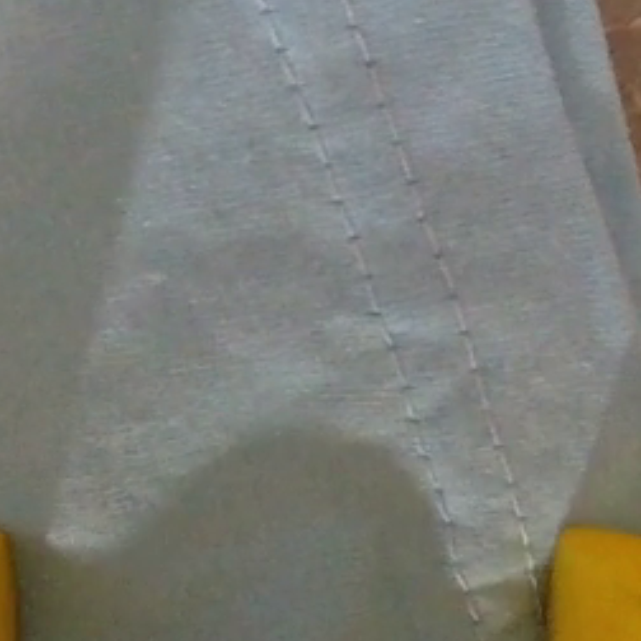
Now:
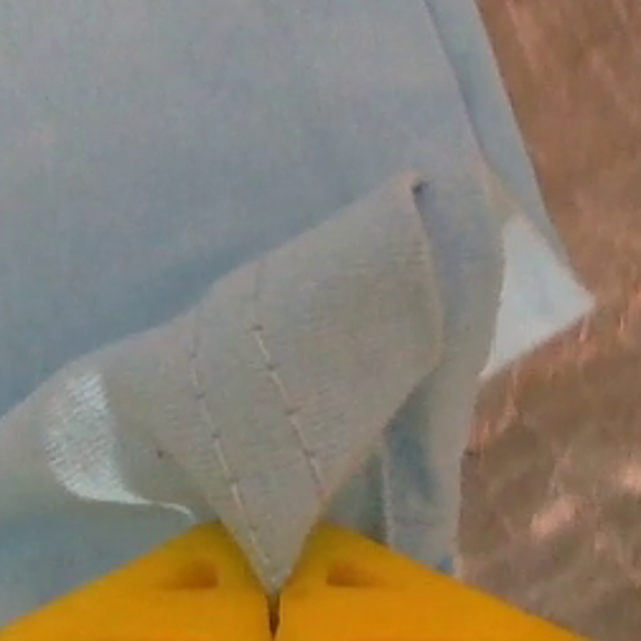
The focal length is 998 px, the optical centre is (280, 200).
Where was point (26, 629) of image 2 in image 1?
on the gripper
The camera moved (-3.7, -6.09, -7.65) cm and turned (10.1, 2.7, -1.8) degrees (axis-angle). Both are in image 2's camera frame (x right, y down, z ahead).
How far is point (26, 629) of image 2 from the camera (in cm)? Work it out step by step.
Same point in image 1: it moves with the camera, so can't triangulate
Depth ≈ 7.1 cm
